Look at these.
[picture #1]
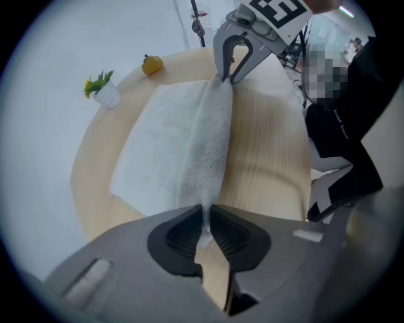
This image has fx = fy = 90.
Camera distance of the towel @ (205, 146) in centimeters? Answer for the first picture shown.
13.9
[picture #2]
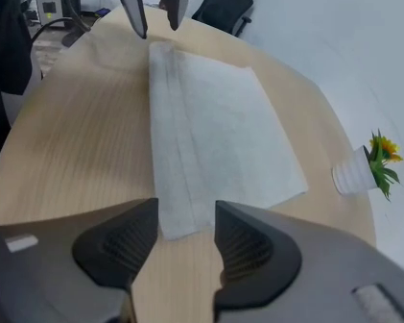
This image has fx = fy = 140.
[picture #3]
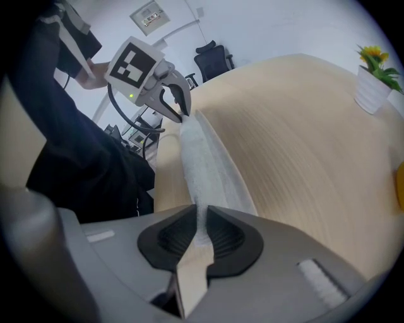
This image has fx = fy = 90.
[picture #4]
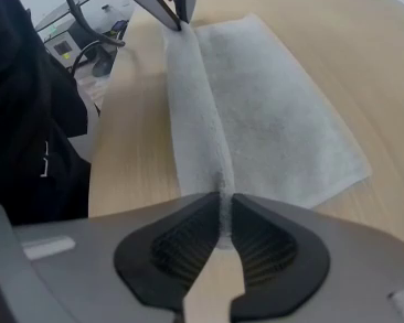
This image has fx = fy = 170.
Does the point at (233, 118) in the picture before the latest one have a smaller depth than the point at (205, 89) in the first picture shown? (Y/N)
N
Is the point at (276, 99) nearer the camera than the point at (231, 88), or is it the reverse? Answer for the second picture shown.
point at (231, 88)
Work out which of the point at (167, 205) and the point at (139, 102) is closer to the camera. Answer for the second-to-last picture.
point at (139, 102)
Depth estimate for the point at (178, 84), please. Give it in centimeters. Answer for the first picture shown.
21.4
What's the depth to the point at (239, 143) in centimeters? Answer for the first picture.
12.8
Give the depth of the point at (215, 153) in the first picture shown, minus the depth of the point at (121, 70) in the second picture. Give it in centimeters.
-3.2
